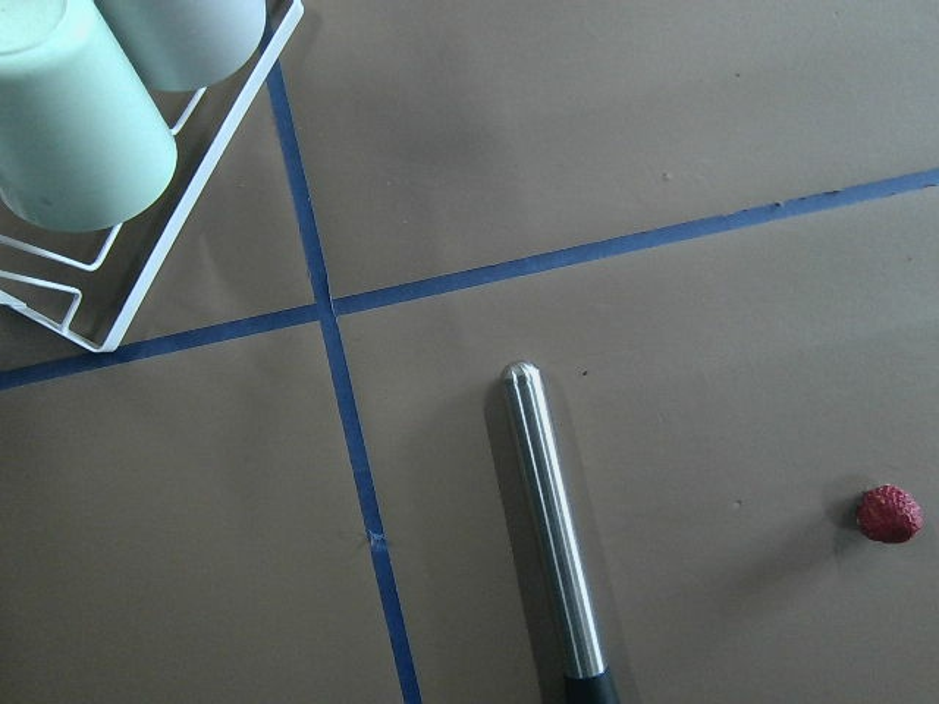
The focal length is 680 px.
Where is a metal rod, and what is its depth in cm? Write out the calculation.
Location: (530, 411)
Edges: (520, 363), (587, 676)
Apparent size = sqrt((587 - 520)^2 + (676 - 363)^2) = 320 px
Real size ≈ 17.3 cm
Depth = focal length * real size / apparent size = 680 * 17.3 / 320 = 36.8 cm
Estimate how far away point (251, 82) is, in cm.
37.9
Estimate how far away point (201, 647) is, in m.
0.382
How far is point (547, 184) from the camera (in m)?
0.387
